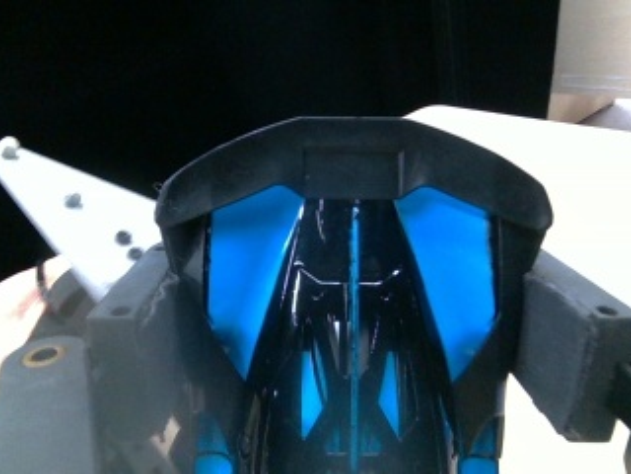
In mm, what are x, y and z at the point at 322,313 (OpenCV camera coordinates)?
(1, 13, 76)

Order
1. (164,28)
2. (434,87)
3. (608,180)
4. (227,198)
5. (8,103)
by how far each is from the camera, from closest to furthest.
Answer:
(227,198) < (608,180) < (8,103) < (164,28) < (434,87)

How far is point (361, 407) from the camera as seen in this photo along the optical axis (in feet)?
0.254

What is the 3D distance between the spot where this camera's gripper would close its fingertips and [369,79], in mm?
1141

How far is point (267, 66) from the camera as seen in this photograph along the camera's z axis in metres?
0.970

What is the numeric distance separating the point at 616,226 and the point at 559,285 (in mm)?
310

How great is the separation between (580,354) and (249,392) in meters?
0.054

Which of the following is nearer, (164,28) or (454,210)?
(454,210)

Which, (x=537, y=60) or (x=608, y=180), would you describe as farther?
(x=537, y=60)

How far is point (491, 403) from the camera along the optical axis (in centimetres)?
7.7

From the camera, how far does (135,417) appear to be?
0.065 m

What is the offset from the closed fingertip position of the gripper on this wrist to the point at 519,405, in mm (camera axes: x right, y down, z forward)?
(102, 82, 114)

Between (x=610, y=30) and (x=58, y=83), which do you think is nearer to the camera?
(x=58, y=83)

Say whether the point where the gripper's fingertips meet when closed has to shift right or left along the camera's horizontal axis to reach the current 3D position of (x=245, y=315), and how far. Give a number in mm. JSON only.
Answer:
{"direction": "left", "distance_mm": 17}

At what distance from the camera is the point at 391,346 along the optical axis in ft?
0.251

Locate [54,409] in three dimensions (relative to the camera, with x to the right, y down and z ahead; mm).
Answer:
(-32, 21, 51)

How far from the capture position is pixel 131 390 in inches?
2.53

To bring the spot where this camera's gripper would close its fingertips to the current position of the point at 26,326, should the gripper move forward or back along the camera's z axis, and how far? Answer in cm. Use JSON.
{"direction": "forward", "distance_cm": 4.3}

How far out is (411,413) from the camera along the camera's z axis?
0.255 feet

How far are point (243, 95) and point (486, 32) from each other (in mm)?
739

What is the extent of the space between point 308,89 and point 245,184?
1.050 meters

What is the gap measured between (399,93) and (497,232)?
1.261m

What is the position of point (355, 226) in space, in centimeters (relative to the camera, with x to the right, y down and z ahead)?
(0.7, -0.2, 7.3)

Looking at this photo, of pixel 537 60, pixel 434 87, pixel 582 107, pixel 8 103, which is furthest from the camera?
pixel 582 107

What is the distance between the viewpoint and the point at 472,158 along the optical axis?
70mm

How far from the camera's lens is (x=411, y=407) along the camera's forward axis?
0.078m
